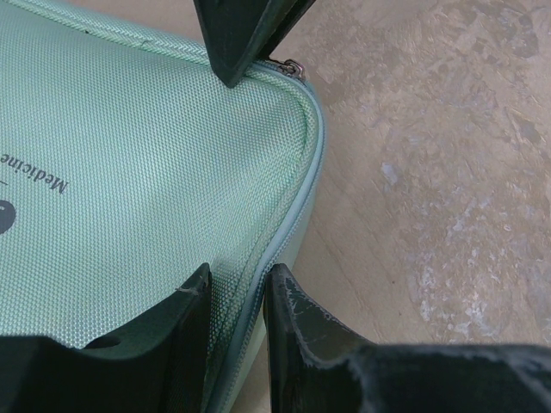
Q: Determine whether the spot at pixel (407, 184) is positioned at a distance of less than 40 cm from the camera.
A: yes
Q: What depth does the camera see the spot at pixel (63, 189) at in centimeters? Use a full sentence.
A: The camera is separated from the spot at pixel (63, 189) by 15.9 cm.
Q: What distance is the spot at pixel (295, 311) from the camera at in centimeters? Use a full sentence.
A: Measured from the camera, the spot at pixel (295, 311) is 9.7 cm away.
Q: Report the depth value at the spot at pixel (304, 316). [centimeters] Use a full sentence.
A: From where the picture was taken, the spot at pixel (304, 316) is about 9.3 cm away.
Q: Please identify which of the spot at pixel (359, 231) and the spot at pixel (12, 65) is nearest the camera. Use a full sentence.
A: From the camera's viewpoint, the closer of the spot at pixel (359, 231) and the spot at pixel (12, 65) is the spot at pixel (12, 65).
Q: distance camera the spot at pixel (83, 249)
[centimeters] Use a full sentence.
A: The estimated depth of the spot at pixel (83, 249) from the camera is 15.1 cm.
